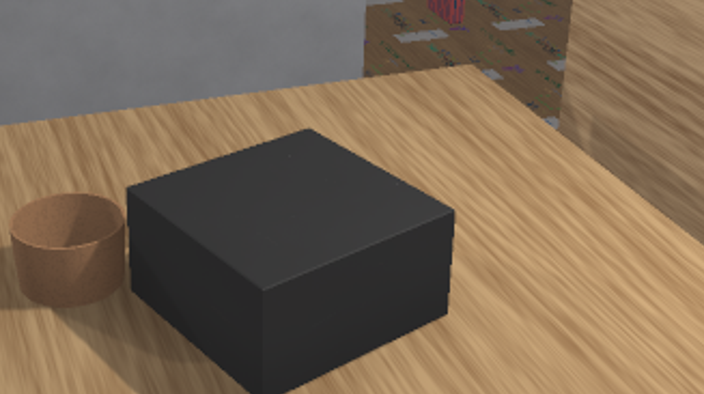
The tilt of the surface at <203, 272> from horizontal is 90°.
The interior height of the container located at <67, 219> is 4.0 cm.
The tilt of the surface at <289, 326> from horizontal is 90°.
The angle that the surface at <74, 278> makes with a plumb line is 4°.
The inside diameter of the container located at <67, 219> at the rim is 6.5 cm.
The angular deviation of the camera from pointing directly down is 61°.
